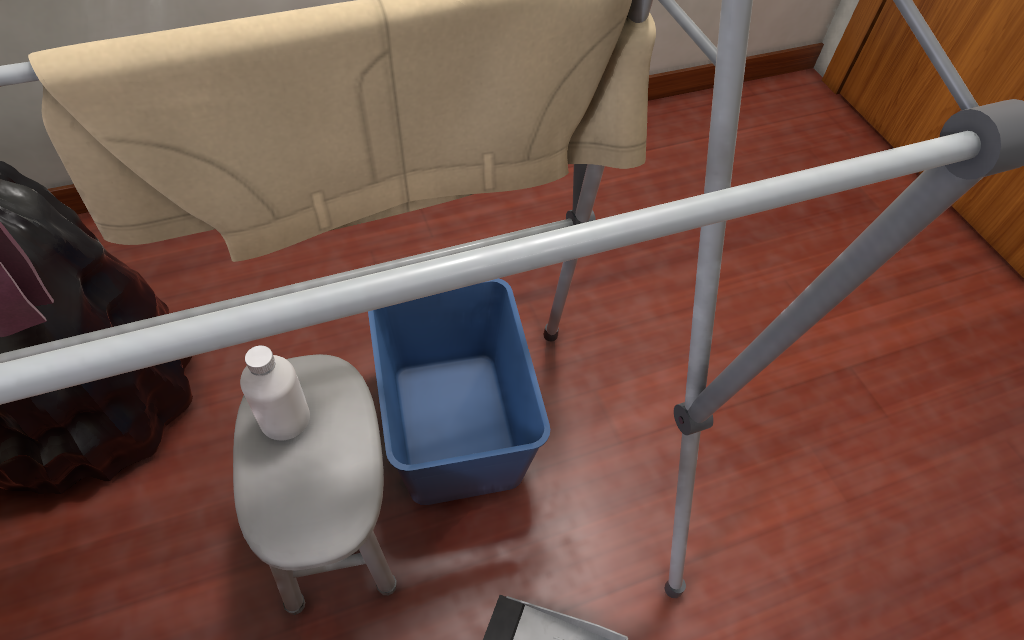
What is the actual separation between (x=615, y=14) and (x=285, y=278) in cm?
110.5

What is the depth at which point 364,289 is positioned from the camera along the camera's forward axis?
314 millimetres

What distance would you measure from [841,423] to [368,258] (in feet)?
3.49

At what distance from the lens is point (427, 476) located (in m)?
1.14

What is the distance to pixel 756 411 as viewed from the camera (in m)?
1.44

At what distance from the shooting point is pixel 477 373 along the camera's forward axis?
4.750 feet

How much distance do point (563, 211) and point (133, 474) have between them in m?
1.07

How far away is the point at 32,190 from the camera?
1.06 m

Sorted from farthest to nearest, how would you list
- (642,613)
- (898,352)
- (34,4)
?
(898,352)
(34,4)
(642,613)

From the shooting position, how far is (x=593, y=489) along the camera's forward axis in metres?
1.32

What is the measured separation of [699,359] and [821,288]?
24.5cm

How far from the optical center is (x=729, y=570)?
124.4 centimetres

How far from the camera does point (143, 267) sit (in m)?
1.57

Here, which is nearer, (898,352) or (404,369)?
(404,369)

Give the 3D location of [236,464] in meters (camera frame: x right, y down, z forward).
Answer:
(-0.390, 0.204, 1.007)

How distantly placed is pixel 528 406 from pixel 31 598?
0.87 m

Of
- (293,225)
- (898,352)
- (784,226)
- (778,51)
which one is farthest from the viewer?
(778,51)

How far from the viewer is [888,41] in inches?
73.41

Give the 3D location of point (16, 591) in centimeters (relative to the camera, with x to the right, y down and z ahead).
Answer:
(-80.8, 44.3, 116.1)

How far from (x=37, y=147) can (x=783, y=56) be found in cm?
191.5

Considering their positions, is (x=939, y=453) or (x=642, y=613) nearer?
(x=642, y=613)

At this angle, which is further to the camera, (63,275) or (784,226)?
(784,226)

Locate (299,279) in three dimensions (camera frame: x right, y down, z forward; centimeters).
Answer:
(-46.8, -8.9, 157.0)
